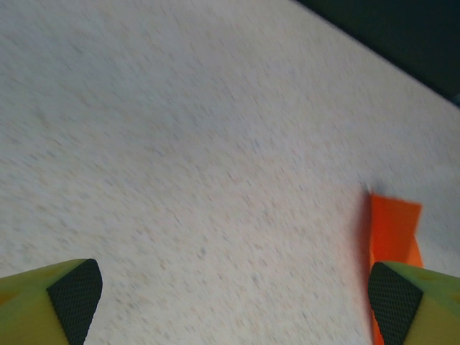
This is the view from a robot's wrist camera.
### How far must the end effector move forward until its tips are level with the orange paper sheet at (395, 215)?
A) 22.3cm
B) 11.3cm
A) 22.3cm

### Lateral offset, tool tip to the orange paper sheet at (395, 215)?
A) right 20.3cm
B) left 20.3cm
A) right 20.3cm

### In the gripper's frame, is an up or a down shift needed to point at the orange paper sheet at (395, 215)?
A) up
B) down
B) down

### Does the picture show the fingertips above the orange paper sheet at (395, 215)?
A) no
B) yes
A) no

